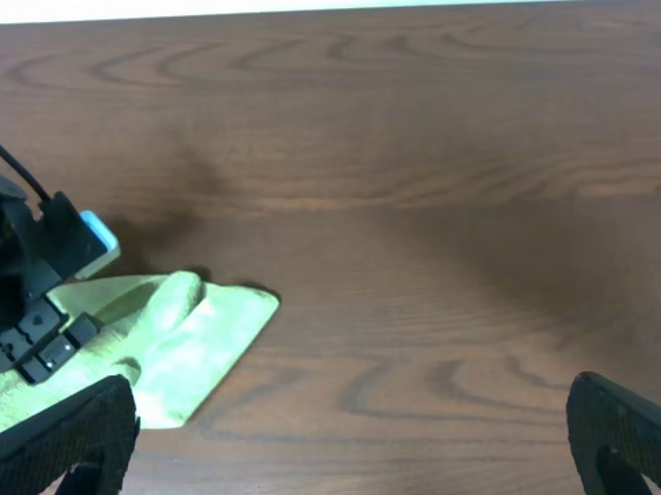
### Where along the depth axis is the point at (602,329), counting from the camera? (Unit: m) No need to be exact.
0.46

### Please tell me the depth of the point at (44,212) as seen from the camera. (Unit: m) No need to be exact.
0.35

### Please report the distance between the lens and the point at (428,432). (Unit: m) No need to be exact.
0.42

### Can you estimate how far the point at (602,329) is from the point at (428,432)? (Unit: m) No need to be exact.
0.21

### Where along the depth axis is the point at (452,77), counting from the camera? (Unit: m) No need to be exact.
0.61

